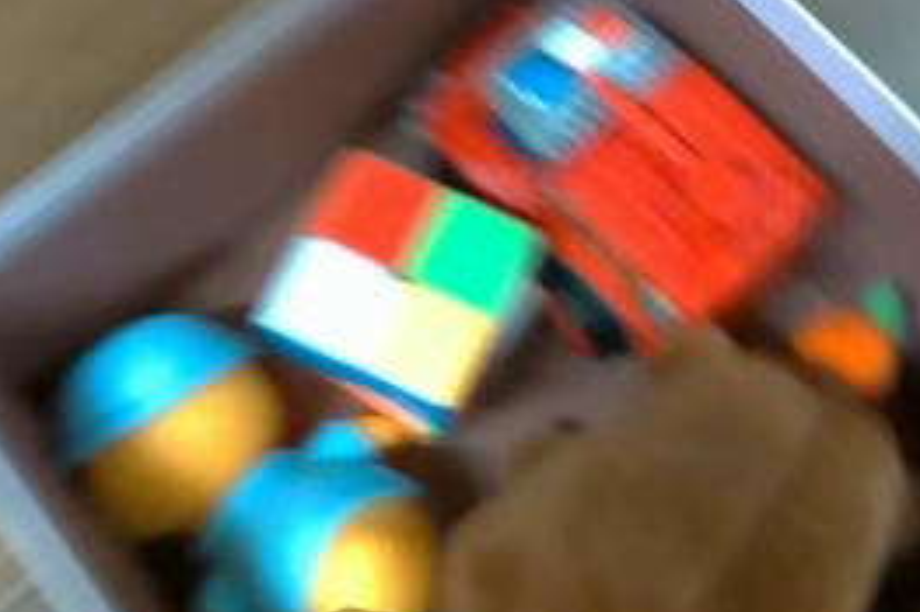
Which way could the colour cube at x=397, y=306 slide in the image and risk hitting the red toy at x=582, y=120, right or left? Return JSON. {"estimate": "right"}
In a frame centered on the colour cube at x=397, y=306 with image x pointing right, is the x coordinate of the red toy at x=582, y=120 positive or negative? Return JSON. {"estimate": "positive"}
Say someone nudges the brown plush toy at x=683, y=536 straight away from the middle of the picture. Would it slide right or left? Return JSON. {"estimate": "right"}
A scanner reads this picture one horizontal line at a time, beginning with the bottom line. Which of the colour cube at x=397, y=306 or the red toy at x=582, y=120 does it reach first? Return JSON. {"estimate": "the colour cube"}
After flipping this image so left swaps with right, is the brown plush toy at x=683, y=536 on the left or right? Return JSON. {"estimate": "left"}
